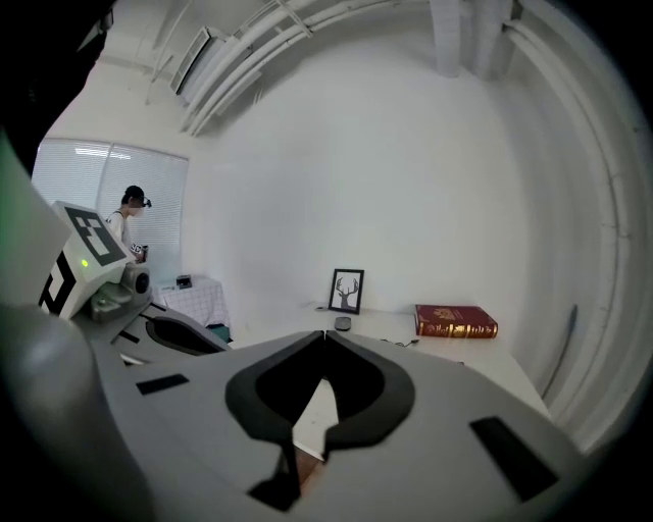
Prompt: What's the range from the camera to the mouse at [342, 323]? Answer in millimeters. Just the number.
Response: 535

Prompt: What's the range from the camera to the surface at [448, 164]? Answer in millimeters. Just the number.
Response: 480

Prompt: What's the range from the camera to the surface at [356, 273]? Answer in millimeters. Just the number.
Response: 705

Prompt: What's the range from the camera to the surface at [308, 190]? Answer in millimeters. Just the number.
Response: 829

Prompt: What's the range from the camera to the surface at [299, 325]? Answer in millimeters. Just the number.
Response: 542

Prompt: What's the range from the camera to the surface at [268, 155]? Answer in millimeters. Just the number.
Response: 1002

